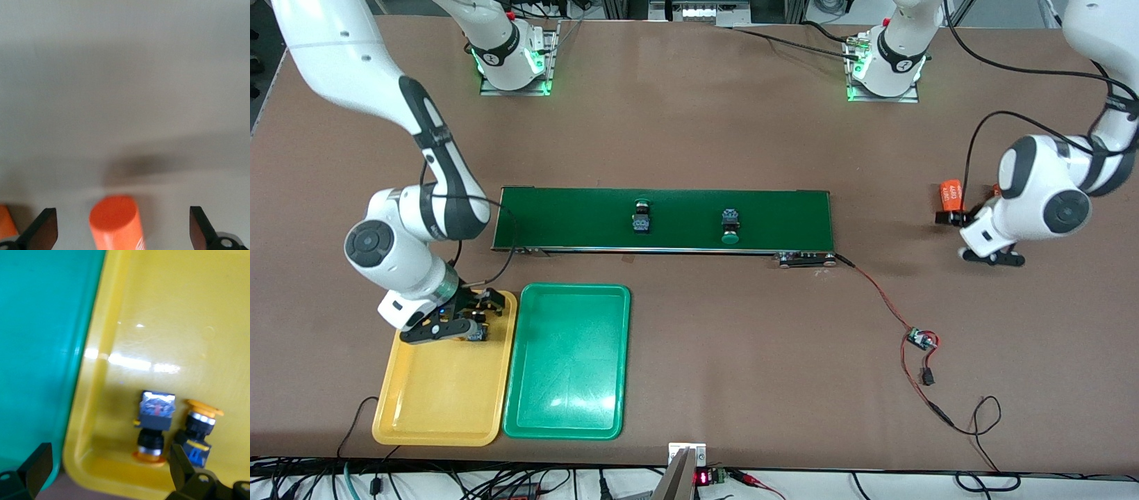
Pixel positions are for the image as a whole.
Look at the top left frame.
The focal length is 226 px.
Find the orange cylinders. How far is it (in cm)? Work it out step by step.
Pixel: (116, 225)
Opposite edges: (92, 236), (141, 227)
Span in the image = √((141 − 92)² + (236 − 227)²) = 50 px
Actual span ≈ 4.4 cm
Depth = focal length × actual span / span in the image = 226 × 4.4 / 50 = 19.9 cm
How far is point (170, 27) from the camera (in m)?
0.155
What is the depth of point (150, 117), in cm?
18.6
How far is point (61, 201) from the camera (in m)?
0.232
